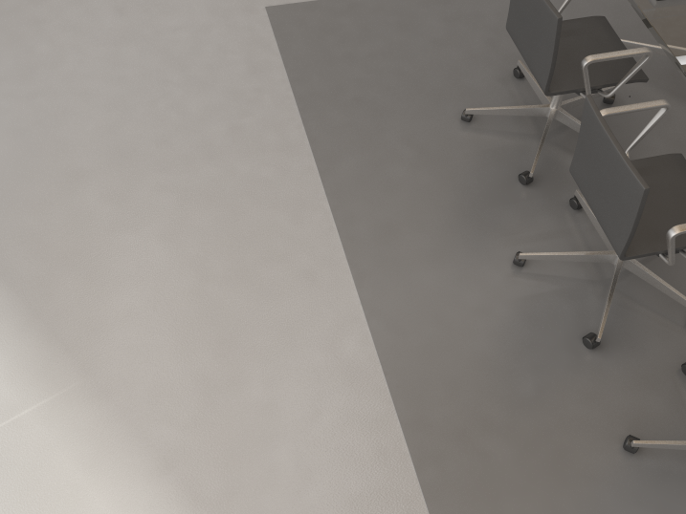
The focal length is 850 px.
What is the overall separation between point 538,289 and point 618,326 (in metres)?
0.32

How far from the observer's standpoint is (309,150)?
373cm

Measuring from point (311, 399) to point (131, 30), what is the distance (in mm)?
2200

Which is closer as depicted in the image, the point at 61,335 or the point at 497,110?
the point at 61,335

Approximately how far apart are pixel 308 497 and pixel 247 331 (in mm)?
675

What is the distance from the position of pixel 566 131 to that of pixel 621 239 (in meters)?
1.14

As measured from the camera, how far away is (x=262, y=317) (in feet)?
10.5

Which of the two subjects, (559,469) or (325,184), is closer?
(559,469)

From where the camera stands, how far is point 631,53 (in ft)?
10.6

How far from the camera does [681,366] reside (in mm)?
3159

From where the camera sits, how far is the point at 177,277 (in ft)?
10.8

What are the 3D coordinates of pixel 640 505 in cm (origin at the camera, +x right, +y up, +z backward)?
(98, -82, -284)

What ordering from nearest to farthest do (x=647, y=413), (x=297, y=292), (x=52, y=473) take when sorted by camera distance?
(x=52, y=473) → (x=647, y=413) → (x=297, y=292)

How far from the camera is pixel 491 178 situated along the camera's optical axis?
3.68 meters

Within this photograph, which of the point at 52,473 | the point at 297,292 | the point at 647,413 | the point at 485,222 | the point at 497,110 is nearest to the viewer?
the point at 52,473

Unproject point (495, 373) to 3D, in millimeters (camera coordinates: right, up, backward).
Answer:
(550, -422, -3106)

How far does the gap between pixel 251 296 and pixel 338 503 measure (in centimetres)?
87

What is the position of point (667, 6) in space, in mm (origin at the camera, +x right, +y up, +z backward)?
(1221, 947, -3279)

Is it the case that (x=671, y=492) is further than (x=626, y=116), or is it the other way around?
(x=626, y=116)

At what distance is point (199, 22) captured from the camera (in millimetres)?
4212

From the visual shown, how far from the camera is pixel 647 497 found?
9.38ft

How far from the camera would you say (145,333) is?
3119 millimetres

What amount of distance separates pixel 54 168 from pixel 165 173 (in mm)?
477
